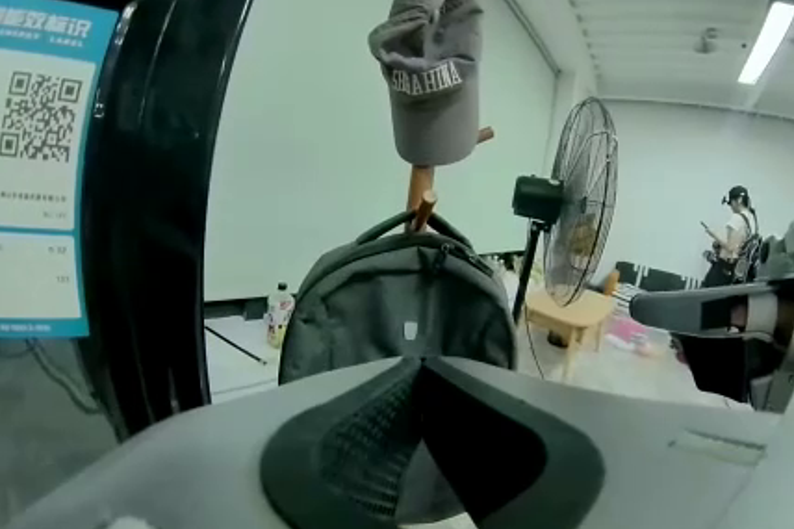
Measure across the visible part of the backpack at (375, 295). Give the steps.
Real size: about 24.0 cm
Endpoints: (296, 301), (503, 287)
Size in pixels = sqrt((503 - 296)^2 + (301 - 287)^2) = 207 px
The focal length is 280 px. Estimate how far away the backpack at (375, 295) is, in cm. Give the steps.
Distance from the camera = focal length * real size / size in pixels = 280 * 24.0 / 207 = 32.5 cm
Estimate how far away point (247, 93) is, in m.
0.78
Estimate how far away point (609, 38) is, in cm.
222.8
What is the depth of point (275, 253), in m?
0.95
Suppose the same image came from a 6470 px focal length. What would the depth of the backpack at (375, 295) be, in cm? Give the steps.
Distance from the camera = focal length * real size / size in pixels = 6470 * 24.0 / 207 = 750.1 cm
